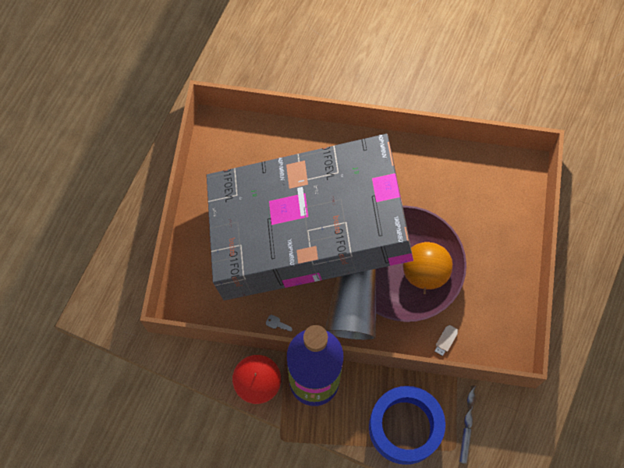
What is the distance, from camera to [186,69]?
98.08 inches

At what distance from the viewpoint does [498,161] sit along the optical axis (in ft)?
5.266

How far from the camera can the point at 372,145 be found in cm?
147.1

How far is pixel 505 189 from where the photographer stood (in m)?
1.589

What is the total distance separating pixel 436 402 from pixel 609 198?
17.94 inches

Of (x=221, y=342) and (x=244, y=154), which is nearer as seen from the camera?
(x=221, y=342)

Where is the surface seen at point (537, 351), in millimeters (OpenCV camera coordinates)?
(341, 178, 1483)

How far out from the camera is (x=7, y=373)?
2238 mm

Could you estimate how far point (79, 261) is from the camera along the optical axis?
2325 mm

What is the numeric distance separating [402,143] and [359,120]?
0.079 metres

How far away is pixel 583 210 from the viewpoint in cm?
158.1

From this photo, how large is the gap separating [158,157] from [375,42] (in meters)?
0.420

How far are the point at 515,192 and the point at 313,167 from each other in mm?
349

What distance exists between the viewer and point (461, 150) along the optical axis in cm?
161.1

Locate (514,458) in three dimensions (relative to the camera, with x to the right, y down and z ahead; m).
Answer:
(0.301, 0.333, 1.454)

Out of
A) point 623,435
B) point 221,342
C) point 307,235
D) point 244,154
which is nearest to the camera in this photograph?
point 307,235
